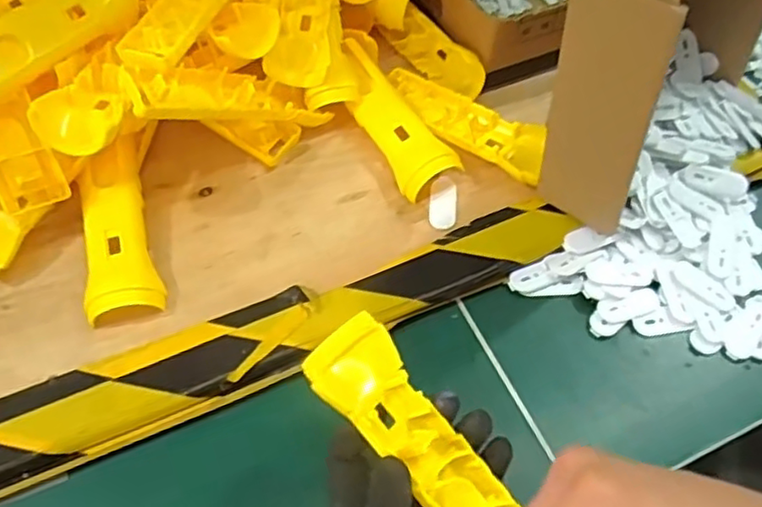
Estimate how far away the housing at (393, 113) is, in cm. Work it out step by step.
Endpoints: (346, 41), (459, 169)
True span ≈ 13.8 cm
Apparent span = sqrt((459 - 346)^2 + (169 - 41)^2) = 171 px
Focal length ≈ 640 px
Depth = focal length * true span / apparent span = 640 * 13.8 / 171 = 51.6 cm
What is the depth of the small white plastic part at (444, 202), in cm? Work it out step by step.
Endpoints: (444, 174), (442, 230)
True span ≈ 4.3 cm
Apparent span = sqrt((444 - 442)^2 + (230 - 174)^2) = 56 px
Depth = focal length * true span / apparent span = 640 * 4.3 / 56 = 49.1 cm
